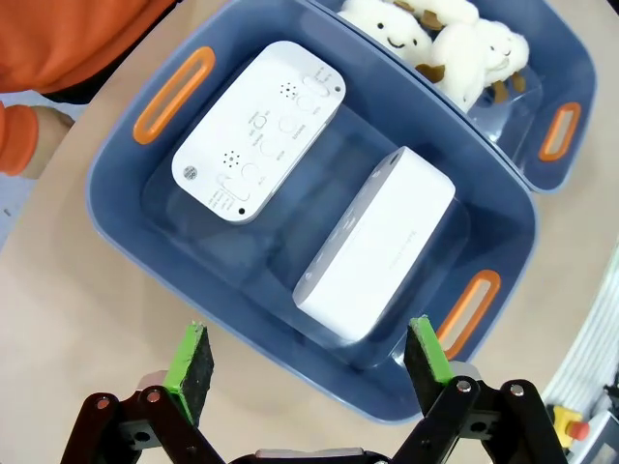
- What's the distance between the surface at <146, 175> and the basket at <127, 233>? Measure in inches.
= 2.7
- how much deeper in the frame is the surface at <543, 385> than the surface at <297, 259>
Measure in inches.
= 2.1
- Which is farther away in this picture, the surface at <146, 175> or the surface at <325, 313>?
= surface at <146, 175>
